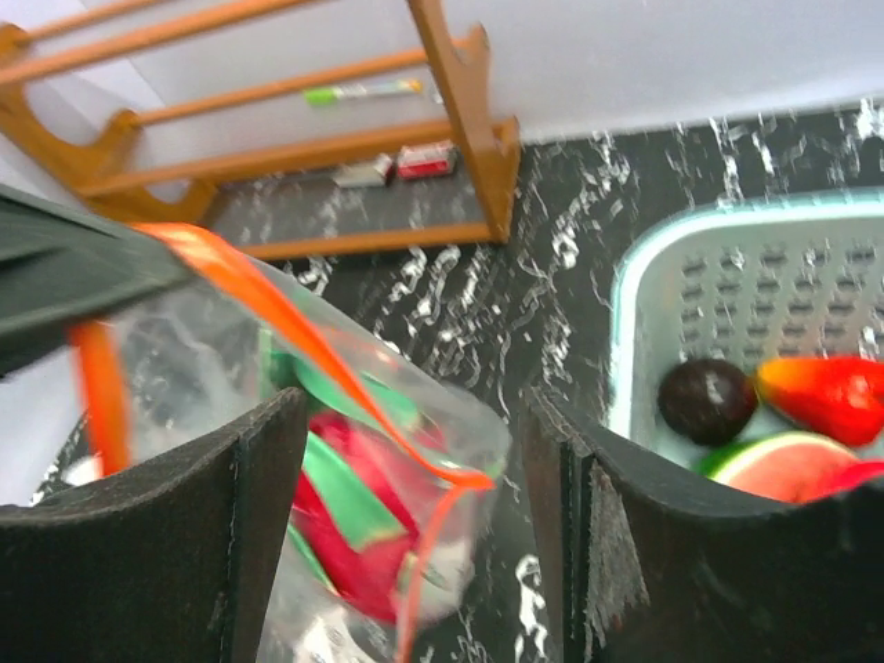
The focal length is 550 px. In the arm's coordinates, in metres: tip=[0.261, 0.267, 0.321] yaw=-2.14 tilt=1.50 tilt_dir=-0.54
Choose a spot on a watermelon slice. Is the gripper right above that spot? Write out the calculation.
Watermelon slice: pixel (783, 468)
Where the gripper would land: (577, 590)
Gap right in the image: about 0.144 m
Gap up in the image: about 0.051 m
Image right, in the arm's axes = (cos(yaw), sin(yaw)) = (cos(-2.14), sin(-2.14)) = (-0.539, -0.842)
Image up, in the arm's axes = (-sin(yaw), cos(yaw)) = (0.842, -0.539)
Move = gap right * image right + gap up * image up = 0.144 * (-0.539, -0.842) + 0.051 * (0.842, -0.539) = (-0.035, -0.149) m
Goal = tip + move = (0.261, 0.267) + (-0.035, -0.149) = (0.226, 0.118) m
Length of the move = sqrt((-0.035)^2 + (-0.149)^2) = 0.153 m
Lined up (within 0.02 m)? 0.153 >= 0.02, so no
